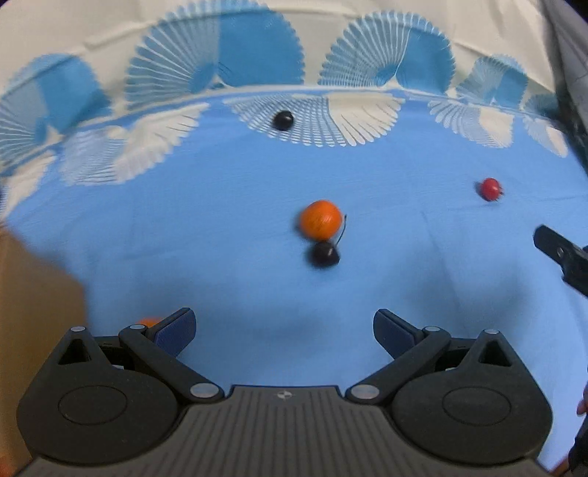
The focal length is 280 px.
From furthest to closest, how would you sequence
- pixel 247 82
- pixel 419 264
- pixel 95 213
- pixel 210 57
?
pixel 247 82, pixel 210 57, pixel 95 213, pixel 419 264

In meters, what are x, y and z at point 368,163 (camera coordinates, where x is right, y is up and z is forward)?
(0.098, 0.099, 0.308)

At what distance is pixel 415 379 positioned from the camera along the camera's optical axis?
0.062 metres

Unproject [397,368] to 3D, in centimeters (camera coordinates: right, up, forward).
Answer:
(3.2, -3.6, 6.9)

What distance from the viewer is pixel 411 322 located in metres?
0.220

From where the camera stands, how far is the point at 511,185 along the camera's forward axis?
0.308 m

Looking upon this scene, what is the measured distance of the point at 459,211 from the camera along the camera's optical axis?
0.916 ft

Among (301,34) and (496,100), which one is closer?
(301,34)

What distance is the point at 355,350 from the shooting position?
0.686ft

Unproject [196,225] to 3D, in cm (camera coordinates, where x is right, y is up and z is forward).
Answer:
(-9.1, 2.0, 26.3)

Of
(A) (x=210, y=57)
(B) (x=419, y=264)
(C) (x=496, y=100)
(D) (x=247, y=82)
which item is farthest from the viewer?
(C) (x=496, y=100)

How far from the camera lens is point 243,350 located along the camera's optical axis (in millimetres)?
208

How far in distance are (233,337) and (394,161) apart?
0.891 feet

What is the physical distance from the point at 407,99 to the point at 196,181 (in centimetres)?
36.0

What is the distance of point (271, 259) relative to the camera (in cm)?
24.8

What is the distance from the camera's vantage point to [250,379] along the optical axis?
0.197m

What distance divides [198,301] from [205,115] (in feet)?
0.844

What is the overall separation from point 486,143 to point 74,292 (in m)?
0.610

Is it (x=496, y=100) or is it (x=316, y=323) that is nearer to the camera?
(x=316, y=323)

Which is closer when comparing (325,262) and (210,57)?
(325,262)

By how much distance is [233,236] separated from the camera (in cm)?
25.8

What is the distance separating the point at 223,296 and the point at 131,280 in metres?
0.097

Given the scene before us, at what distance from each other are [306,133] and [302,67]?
0.130 meters
